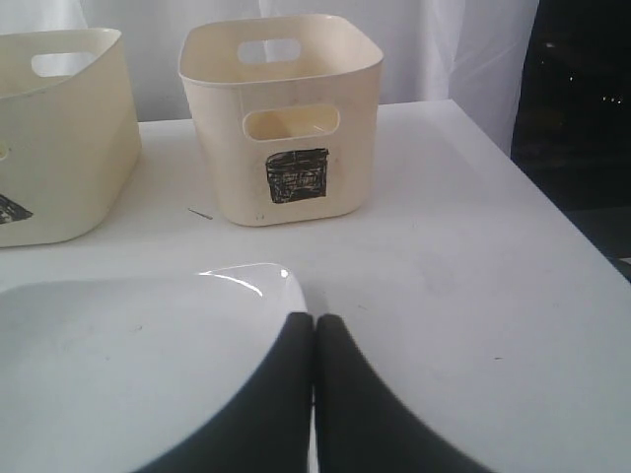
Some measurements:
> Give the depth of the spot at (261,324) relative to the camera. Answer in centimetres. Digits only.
35.4
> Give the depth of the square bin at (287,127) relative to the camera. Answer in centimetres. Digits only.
61.2
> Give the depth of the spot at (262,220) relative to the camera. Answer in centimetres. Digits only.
45.0
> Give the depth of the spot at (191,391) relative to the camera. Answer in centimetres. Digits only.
31.0
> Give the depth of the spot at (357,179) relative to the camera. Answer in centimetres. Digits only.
44.6
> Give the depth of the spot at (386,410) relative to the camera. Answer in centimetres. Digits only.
7.5
